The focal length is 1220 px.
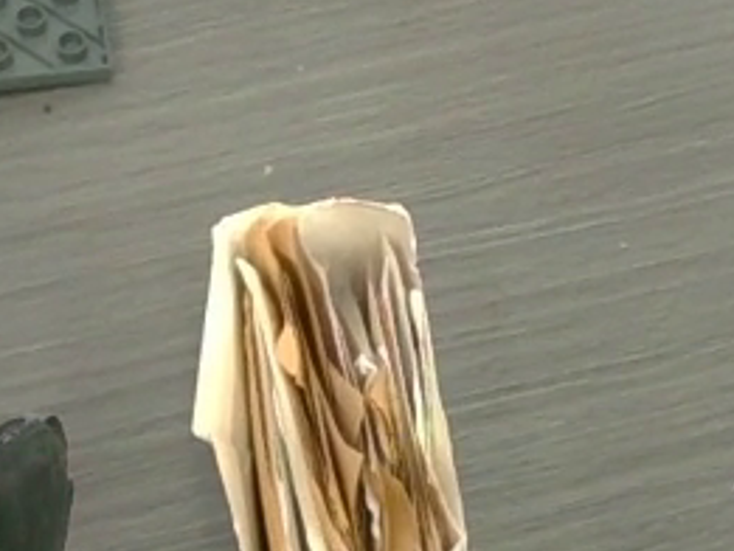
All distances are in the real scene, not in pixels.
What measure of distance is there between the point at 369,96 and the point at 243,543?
0.894ft

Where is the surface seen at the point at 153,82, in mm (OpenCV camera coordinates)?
(-93, -85, 548)

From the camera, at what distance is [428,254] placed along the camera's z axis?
1.643ft

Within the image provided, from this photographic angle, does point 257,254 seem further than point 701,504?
No

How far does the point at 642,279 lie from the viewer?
1.612 feet

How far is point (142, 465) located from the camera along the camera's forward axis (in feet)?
1.53

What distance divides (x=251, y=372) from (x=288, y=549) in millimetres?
53

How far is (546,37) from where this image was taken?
21.64 inches

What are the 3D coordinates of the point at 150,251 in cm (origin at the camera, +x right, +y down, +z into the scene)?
(-8.8, -1.0, 50.8)

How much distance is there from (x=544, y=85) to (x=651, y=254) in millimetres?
94

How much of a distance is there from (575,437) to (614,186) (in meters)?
0.11

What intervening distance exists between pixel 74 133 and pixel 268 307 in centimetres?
22.6

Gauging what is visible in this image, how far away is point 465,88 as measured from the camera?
0.54 m

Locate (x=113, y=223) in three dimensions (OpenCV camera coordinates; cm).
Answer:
(-10.5, -2.1, 51.6)

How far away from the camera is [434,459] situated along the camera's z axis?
32.0cm

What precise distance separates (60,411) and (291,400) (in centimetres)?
17.6

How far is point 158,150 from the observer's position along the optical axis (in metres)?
0.53

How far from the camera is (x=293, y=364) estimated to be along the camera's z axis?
1.104 ft

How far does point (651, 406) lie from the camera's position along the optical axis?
18.32 inches

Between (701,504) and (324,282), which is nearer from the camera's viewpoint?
(324,282)
